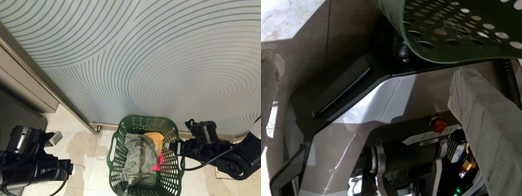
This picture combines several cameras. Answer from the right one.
How far back from point x=439, y=125 is point x=441, y=161 along the optical axis? [centimetres]
Answer: about 13 cm
Depth-wise, which is further back, point x=273, y=159 or point x=419, y=75?
Answer: point x=273, y=159
Between point x=492, y=25 and point x=289, y=124, which is nearer the lens?
Answer: point x=492, y=25
20 cm: is point x=302, y=184 farther than that from the camera? (Y/N)
Answer: Y
